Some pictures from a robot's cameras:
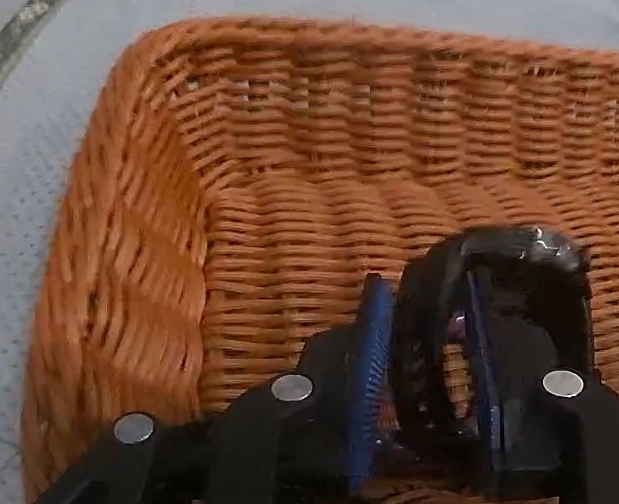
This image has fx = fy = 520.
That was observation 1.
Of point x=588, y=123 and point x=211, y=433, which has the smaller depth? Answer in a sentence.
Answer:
Weighing point x=588, y=123 against point x=211, y=433 for camera distance, the nearer is point x=211, y=433.
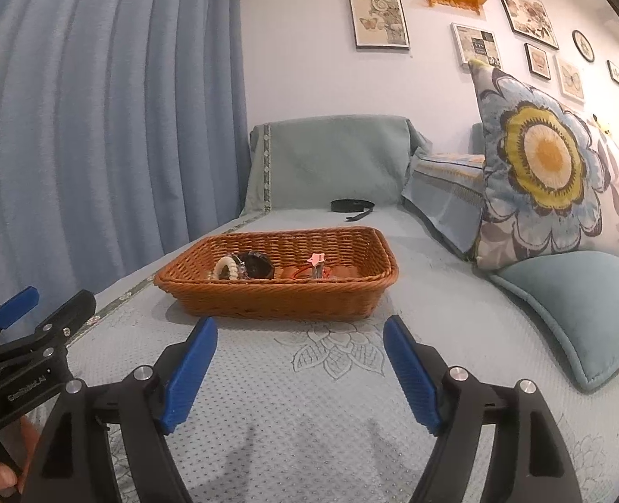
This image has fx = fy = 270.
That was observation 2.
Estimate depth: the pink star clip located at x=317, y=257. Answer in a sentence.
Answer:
From where the picture was taken, the pink star clip located at x=317, y=257 is about 33.7 cm away.
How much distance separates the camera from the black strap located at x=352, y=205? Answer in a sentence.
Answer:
The black strap located at x=352, y=205 is at a depth of 105.9 cm.
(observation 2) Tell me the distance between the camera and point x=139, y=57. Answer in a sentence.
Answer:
The distance between the lens and point x=139, y=57 is 51.1 cm.
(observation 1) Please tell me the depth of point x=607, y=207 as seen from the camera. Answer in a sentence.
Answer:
The image puts point x=607, y=207 at a depth of 20.5 cm.
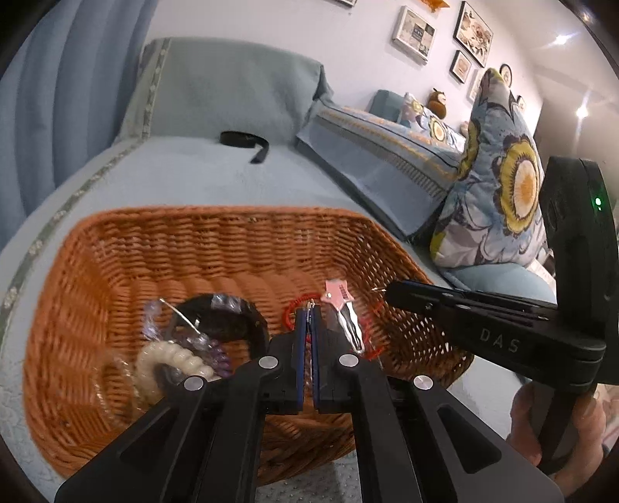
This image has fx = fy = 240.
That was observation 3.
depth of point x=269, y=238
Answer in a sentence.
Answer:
From the viewpoint of this photo, point x=269, y=238 is 21.4 cm away.
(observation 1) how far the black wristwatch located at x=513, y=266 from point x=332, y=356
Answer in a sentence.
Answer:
The direct distance between the black wristwatch located at x=513, y=266 and point x=332, y=356 works out to 5.9 cm.
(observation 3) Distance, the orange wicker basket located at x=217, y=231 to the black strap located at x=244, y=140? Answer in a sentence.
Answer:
Measured point to point, the orange wicker basket located at x=217, y=231 and the black strap located at x=244, y=140 are 68.8 cm apart.
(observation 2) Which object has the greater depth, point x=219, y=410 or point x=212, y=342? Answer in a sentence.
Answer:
Comparing point x=219, y=410 with point x=212, y=342, the object at greater depth is point x=219, y=410.
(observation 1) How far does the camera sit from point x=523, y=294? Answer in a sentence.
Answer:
Looking through the camera, point x=523, y=294 is about 12.9 cm away.
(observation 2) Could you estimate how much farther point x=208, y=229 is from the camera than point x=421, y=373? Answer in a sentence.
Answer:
How much farther point x=208, y=229 is than point x=421, y=373 from the camera: 90.6 cm.
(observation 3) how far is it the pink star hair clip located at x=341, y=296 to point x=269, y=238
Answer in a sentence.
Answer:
The Euclidean distance from the pink star hair clip located at x=341, y=296 to point x=269, y=238 measures 9.0 cm.
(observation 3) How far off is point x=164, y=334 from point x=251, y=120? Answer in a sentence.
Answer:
Measured in 3D, the distance from point x=251, y=120 to point x=164, y=334 is 93.2 cm.
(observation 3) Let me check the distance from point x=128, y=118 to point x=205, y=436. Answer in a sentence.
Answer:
A straight line from point x=128, y=118 to point x=205, y=436 would be 101.6 cm long.
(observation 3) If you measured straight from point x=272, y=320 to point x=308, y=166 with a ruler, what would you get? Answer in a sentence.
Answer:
The distance of point x=272, y=320 from point x=308, y=166 is about 61.3 cm.
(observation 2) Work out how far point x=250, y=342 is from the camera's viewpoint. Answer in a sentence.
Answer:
The distance from the camera to point x=250, y=342 comes out to 26.2 cm.
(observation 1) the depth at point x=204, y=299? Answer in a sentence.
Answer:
As far as I can tell, point x=204, y=299 is 17.1 cm from the camera.
